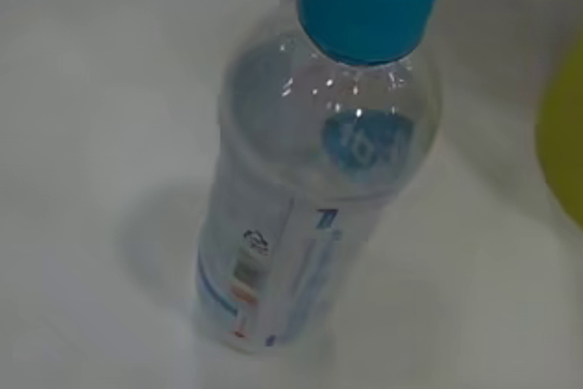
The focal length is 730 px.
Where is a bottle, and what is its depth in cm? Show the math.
Pixel: (315, 125)
Endpoints: (228, 67), (407, 179)
Span in the image = sqrt((407 - 228)**2 + (179 - 67)**2) = 211 px
Actual span ~ 5.9 cm
Depth = focal length * actual span / span in the image = 730 * 5.9 / 211 = 20.4 cm
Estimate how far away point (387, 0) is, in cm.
15.6
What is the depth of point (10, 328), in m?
0.32
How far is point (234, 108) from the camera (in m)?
0.20
